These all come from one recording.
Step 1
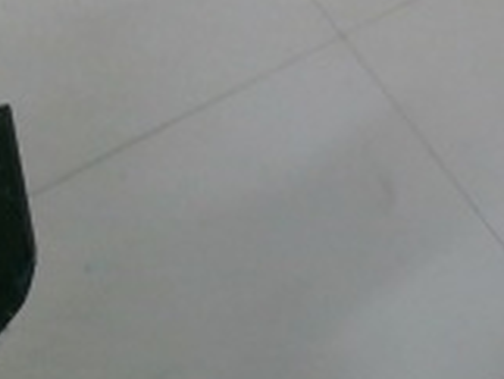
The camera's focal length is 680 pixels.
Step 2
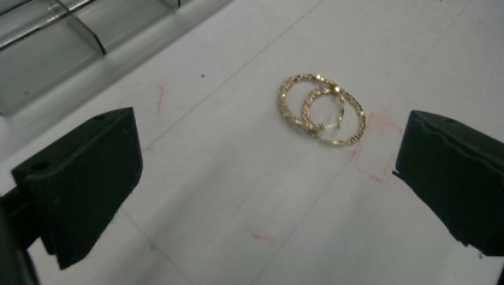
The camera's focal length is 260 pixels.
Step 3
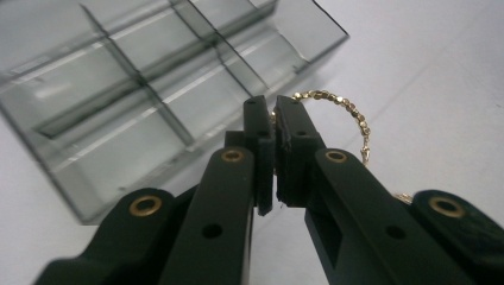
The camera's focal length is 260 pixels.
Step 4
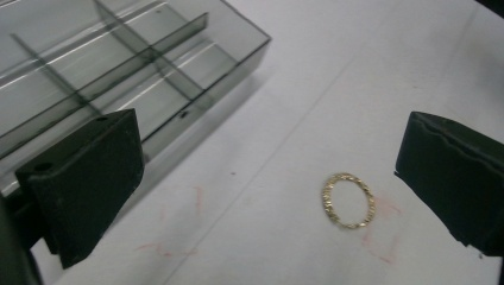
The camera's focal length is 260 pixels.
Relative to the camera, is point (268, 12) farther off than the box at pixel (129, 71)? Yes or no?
Yes.
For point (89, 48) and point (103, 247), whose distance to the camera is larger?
Point (89, 48).
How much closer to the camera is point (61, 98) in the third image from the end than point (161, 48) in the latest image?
1.8 inches.
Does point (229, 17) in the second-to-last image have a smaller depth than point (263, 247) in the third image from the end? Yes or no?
No.
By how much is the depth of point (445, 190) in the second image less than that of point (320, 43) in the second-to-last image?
5.0 inches.
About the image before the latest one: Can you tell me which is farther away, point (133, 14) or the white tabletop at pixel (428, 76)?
The white tabletop at pixel (428, 76).
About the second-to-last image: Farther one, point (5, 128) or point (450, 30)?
Point (450, 30).
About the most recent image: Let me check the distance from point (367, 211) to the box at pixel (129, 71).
8.2 inches.
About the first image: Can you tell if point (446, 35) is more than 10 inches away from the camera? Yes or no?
No.
